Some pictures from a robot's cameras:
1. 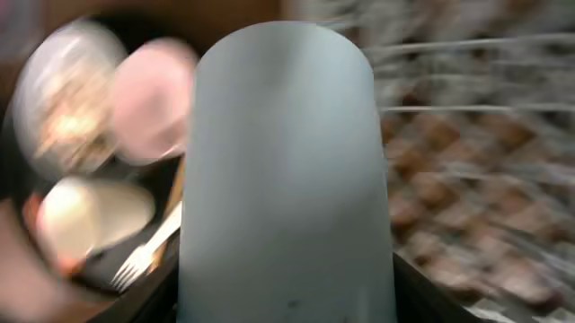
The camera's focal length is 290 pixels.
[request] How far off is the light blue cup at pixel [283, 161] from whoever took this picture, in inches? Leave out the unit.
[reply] 2.9
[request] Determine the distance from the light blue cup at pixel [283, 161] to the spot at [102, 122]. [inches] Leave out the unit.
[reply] 14.7
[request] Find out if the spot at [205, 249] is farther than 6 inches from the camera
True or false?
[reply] false
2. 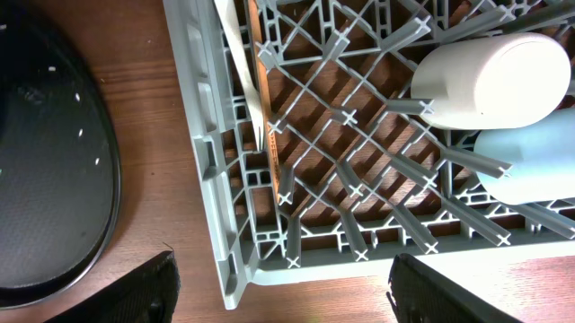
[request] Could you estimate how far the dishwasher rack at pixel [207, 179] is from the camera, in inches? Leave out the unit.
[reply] 8.2
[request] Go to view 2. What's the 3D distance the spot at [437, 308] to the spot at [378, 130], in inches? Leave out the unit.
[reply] 9.6
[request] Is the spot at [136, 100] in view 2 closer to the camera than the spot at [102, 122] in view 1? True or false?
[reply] true
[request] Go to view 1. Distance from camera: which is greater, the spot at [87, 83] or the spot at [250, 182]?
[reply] spot at [87, 83]
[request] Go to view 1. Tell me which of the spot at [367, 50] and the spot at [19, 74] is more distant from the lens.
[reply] spot at [19, 74]
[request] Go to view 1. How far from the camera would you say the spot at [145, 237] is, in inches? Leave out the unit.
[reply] 14.2
